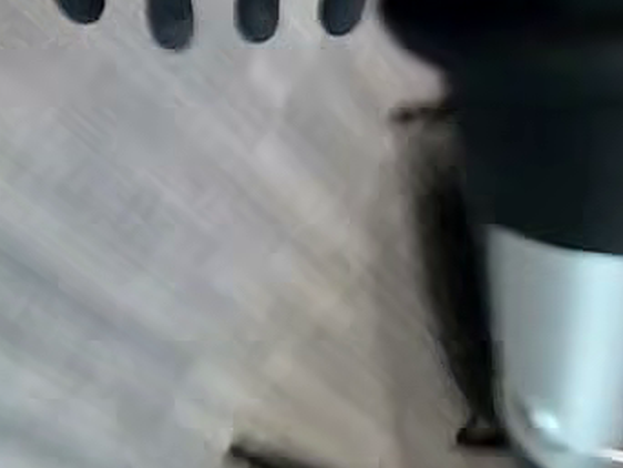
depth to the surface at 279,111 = 770 mm
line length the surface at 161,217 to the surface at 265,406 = 300 mm
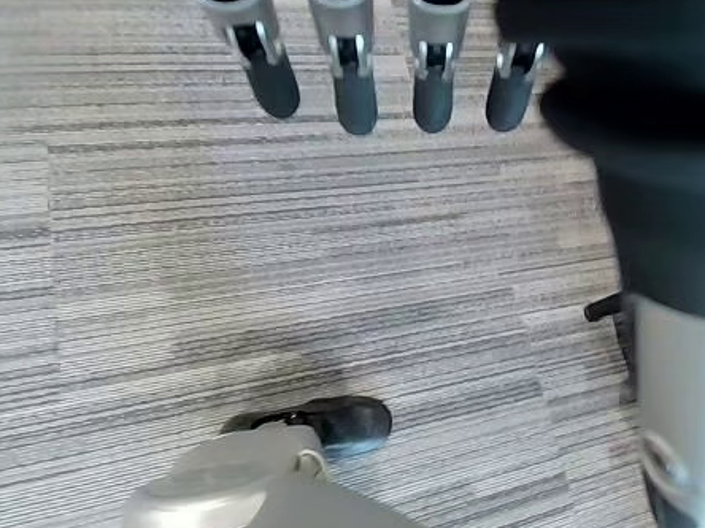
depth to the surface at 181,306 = 631 mm
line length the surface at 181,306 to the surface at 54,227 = 175 mm
